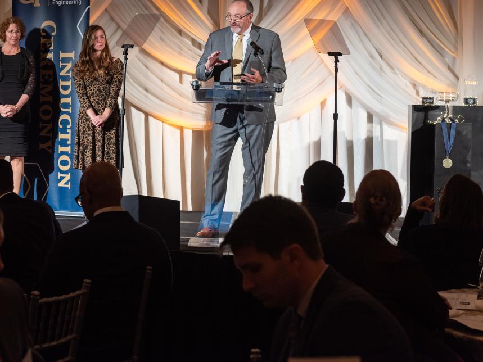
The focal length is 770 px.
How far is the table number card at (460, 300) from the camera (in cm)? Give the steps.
Opposite edges: (439, 294), (476, 296)
Actual size ≈ 15.0 cm
Apparent size = √((476 − 439)² + (296 − 294)²) = 37 px
Depth = focal length × actual size / apparent size = 770 × 15.0 / 37 = 312.2 cm
